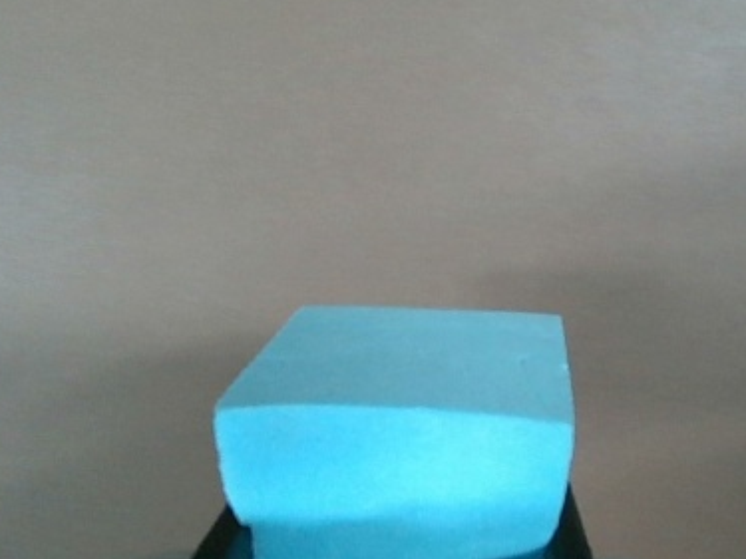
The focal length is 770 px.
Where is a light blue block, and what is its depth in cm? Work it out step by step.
Location: (396, 440)
Edge pixels: (234, 506), (558, 518)
Apparent size = sqrt((558 - 234)**2 + (518 - 506)**2) = 324 px
Actual size ~ 5.5 cm
Depth = focal length * actual size / apparent size = 770 * 5.5 / 324 = 13.1 cm
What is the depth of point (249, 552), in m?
0.134
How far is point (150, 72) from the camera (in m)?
0.285
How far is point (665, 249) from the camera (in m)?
0.304
